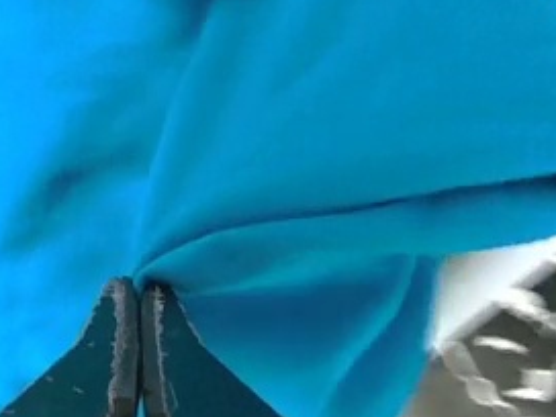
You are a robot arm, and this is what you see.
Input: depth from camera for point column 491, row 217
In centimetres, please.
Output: About 16.9 cm from the camera.
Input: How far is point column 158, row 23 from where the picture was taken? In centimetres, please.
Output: Maybe 21.8 cm.
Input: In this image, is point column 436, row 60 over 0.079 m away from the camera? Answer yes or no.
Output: yes
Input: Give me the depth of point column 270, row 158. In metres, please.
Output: 0.161 m from the camera.
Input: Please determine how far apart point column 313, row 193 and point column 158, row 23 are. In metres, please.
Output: Just about 0.087 m.
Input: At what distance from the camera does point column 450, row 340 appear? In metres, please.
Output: About 0.345 m from the camera.
